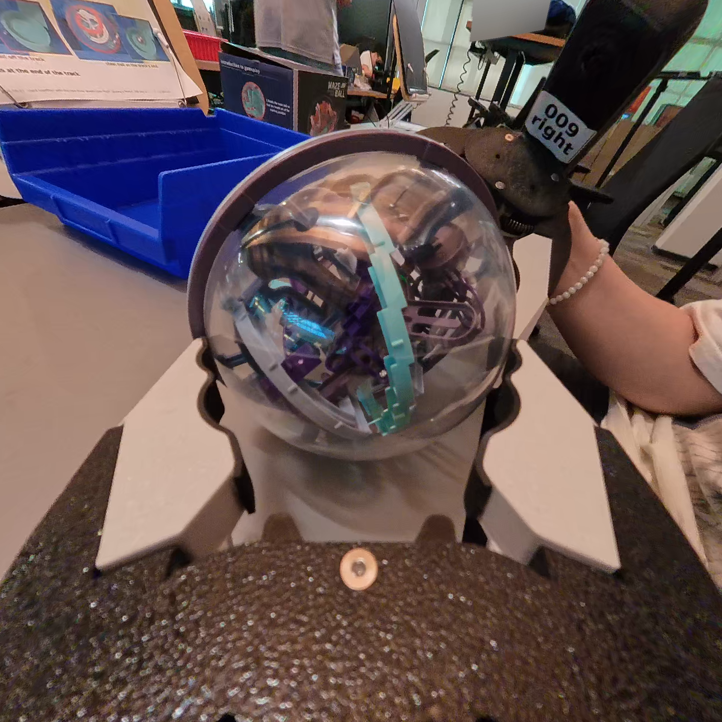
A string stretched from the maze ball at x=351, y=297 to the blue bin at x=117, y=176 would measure 46.2 cm.
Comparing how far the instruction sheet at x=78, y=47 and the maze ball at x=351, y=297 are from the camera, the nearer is the maze ball.
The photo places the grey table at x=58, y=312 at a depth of 25.5 cm.
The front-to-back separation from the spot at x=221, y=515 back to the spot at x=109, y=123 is 29.3 cm.
